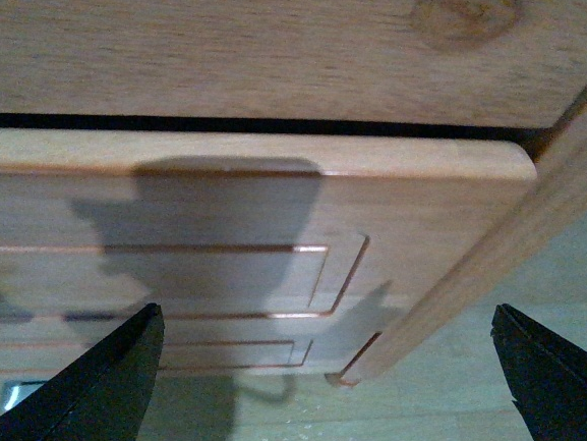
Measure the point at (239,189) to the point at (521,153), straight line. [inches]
3.1 inches
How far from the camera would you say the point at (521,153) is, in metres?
0.113 metres
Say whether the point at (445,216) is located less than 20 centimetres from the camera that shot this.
yes
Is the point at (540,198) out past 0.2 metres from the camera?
no
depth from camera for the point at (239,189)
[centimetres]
10.8 centimetres
